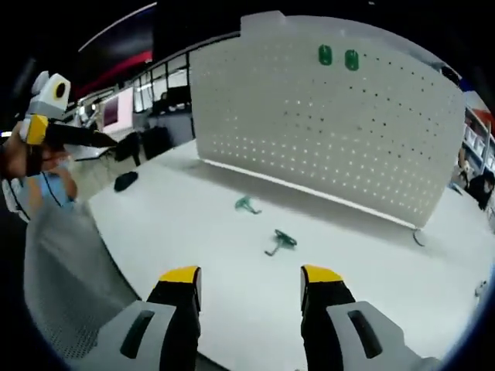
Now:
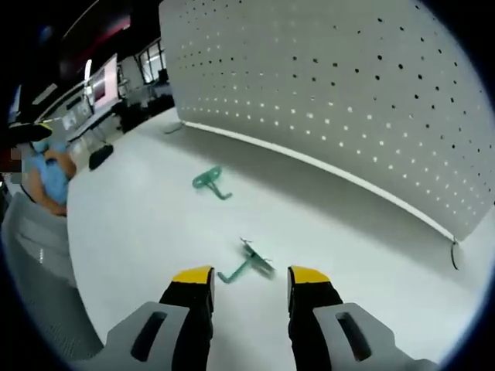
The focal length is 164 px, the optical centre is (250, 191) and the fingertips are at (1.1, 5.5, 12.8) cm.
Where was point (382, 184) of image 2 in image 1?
[360, 201]
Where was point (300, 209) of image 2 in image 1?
[306, 218]
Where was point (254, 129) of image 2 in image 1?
[262, 167]
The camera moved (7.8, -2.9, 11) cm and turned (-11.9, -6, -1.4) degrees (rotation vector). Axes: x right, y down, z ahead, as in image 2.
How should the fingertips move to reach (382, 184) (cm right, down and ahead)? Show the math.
Same point in image 1: (360, 201)
Lens distortion: too large to triangulate
Estimated depth ≈ 17.8 cm
Right of the camera ≈ 18.8 cm
Down from the camera ≈ -1.0 cm
From the fingertips = (right, down, depth) - fingertips = (18.8, -1.0, 17.8) - (1.1, 5.5, 12.8) = (17.7, -6.5, 5.0) cm
Between the fingers? no
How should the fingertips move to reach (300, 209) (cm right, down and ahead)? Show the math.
Same point in image 1: (306, 218)
Lens distortion: small
With the camera's turn undone = (306, 218) rotated by (11.9, 6, 1.4) degrees = (325, 186)
Disparity in x = 325 - 300 = 25 px
Pixels from centre = 325 - 250 = 75 px
Depth = (focal length · move right - pixels from centre · move ahead) / disparity = (164 · 7.8 - 75 · 11) / 25 = (1279.2 - 825) / 25 = 454.2 / 25 = 18.2 cm
Right of the camera ≈ 5.7 cm
Down from the camera ≈ 2.1 cm
From the fingertips = (right, down, depth) - fingertips = (5.7, 2.1, 18.2) - (1.1, 5.5, 12.8) = (4.6, -3.4, 5.4) cm
Between the fingers? no
